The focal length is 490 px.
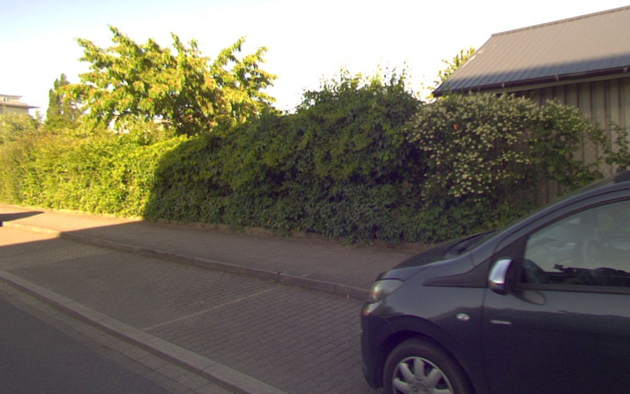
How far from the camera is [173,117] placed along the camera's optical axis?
50.7 feet

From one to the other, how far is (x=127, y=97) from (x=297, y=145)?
623 cm

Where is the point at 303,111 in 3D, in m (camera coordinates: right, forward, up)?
(-0.17, 7.99, 1.35)

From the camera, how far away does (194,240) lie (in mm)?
9554

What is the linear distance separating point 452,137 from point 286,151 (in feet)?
10.3

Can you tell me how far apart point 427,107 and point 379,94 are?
83cm

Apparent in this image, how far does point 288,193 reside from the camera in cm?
936

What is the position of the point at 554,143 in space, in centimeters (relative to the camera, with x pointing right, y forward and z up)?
(289, 572, 63)

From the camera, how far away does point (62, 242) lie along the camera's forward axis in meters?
11.3

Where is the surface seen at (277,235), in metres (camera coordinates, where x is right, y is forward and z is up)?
(-0.66, 9.08, -0.66)

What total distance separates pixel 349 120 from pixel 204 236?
13.4 feet

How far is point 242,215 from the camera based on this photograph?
9973mm

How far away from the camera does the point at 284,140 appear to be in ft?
29.0

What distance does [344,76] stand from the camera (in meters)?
7.91

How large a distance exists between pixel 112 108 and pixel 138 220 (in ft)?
10.9

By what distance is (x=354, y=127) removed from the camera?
24.7ft

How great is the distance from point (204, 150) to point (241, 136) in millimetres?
1354

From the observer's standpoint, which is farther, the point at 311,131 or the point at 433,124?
the point at 311,131

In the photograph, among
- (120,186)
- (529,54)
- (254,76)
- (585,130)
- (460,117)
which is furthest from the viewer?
(254,76)

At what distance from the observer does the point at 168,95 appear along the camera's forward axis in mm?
12868

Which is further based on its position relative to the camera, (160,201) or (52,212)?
(52,212)

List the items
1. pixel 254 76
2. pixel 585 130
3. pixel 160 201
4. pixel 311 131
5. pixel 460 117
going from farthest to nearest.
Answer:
1. pixel 254 76
2. pixel 160 201
3. pixel 311 131
4. pixel 460 117
5. pixel 585 130

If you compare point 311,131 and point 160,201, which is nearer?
point 311,131
